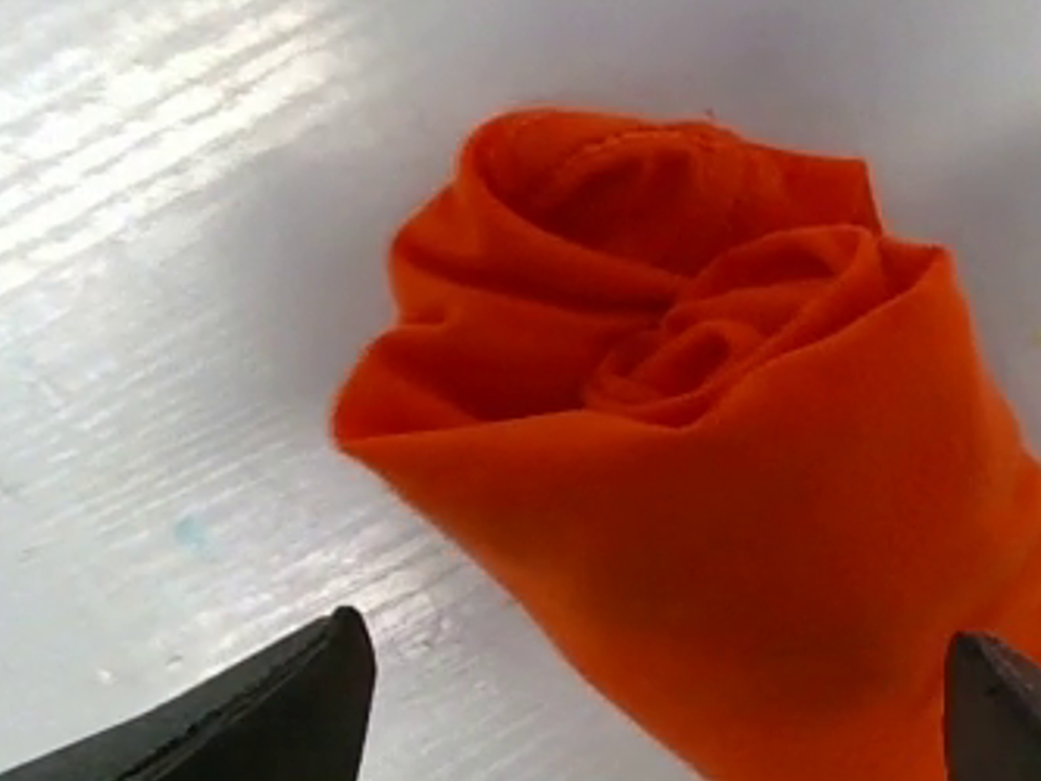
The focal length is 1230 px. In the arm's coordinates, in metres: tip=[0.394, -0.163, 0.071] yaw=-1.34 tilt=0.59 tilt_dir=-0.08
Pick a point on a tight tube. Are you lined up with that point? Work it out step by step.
Tight tube: pixel (742, 501)
Spot straight below the gripper: (635, 606)
Error right in the picture ≈ 0.013 m
Error up in the picture ≈ 0.015 m
Picture right, in the arm's axes = (cos(yaw), sin(yaw)) = (cos(-1.34), sin(-1.34)) = (0.229, -0.973)
Picture up, in the arm's axes = (-sin(yaw), cos(yaw)) = (0.973, 0.229)
Move = error right × picture right + error up × picture up = 0.013 × (0.229, -0.973) + 0.015 × (0.973, 0.229) = (0.018, -0.009) m
Target = tip + move = (0.394, -0.163) + (0.018, -0.009) = (0.412, -0.172) m
Distance to move = √(0.018² + (-0.009)²) = 0.02012 m
Lined up (within 0.02 m)? 0.02012 ≥ 0.02, so no
